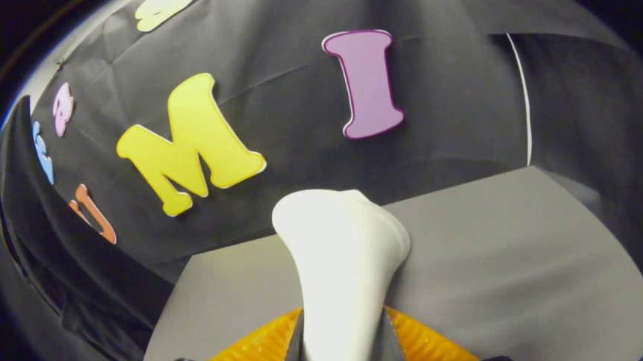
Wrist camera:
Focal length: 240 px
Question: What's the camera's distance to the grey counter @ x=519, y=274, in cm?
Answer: approximately 11.0 centimeters

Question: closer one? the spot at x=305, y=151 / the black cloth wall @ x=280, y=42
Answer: the black cloth wall @ x=280, y=42

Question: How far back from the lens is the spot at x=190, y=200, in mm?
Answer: approximately 588 millimeters

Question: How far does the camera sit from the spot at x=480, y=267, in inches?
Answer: approximately 5.2 inches

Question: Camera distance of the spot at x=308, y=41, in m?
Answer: approximately 0.429 meters

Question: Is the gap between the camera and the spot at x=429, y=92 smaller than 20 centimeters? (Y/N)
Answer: N

